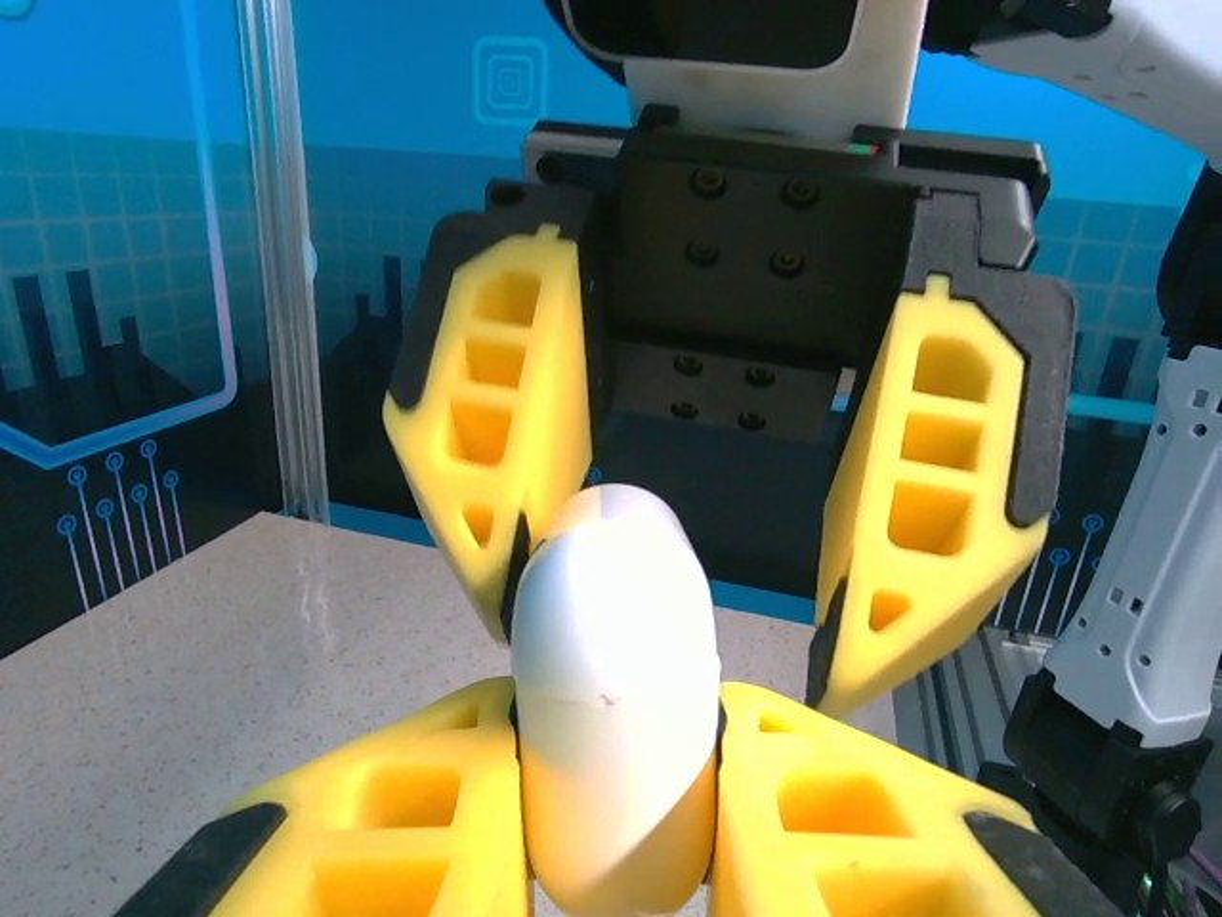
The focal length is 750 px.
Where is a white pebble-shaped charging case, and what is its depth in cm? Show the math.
Location: (611, 650)
Edges: (517, 708), (718, 693)
Size in the image = sqrt((718 - 517)^2 + (708 - 693)^2) = 202 px
True size ≈ 2.0 cm
Depth = focal length * true size / size in the image = 750 * 2.0 / 202 = 7.4 cm
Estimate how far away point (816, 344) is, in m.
0.154
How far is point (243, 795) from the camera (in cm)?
48.6
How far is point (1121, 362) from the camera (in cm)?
63.0
